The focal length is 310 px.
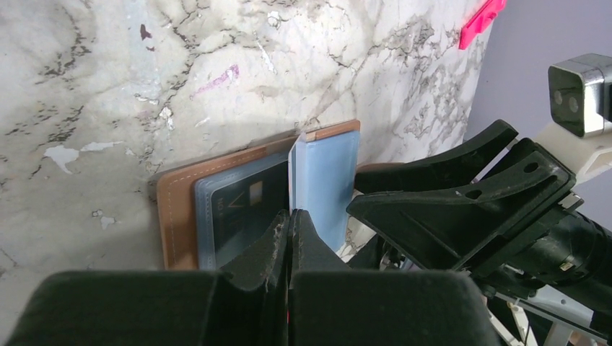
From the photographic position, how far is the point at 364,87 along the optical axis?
230 mm

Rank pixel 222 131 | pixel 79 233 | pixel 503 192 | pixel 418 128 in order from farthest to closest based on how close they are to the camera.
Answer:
pixel 418 128, pixel 503 192, pixel 222 131, pixel 79 233

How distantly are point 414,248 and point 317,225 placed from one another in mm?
70

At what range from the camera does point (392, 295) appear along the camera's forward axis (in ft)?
0.107

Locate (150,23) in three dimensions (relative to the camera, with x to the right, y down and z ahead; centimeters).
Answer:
(-5.2, -5.1, 10.2)

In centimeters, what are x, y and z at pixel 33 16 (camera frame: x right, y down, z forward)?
(-7.1, -4.1, 8.0)

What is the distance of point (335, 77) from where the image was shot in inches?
7.77

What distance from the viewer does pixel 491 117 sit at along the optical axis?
1.933 feet

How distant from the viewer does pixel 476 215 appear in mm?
198

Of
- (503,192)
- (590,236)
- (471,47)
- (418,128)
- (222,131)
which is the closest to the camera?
(222,131)

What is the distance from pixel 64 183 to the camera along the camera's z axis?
0.096 m

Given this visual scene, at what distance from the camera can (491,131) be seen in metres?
0.229

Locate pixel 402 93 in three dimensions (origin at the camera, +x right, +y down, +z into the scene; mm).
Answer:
(87, -78, 292)

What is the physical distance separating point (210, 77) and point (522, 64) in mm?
596

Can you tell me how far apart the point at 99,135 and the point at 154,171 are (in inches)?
0.93

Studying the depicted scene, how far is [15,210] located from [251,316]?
0.279ft

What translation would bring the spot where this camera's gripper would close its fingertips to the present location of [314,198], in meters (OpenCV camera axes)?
(0.011, -0.004, 0.060)

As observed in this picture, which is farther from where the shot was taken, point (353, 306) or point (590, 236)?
point (590, 236)

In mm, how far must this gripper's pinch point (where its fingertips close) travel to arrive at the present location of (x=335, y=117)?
89

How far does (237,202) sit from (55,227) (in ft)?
0.232

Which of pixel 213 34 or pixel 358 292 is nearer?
pixel 358 292

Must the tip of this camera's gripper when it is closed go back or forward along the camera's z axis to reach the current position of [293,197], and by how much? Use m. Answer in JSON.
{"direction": "forward", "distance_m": 0.033}

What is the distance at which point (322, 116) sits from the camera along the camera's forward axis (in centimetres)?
19.9

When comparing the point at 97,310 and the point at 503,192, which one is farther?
the point at 503,192

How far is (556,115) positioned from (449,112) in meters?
0.259

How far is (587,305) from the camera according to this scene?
0.226 meters

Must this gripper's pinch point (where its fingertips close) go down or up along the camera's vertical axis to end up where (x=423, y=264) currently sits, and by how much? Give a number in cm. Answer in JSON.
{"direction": "down", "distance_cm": 4.2}
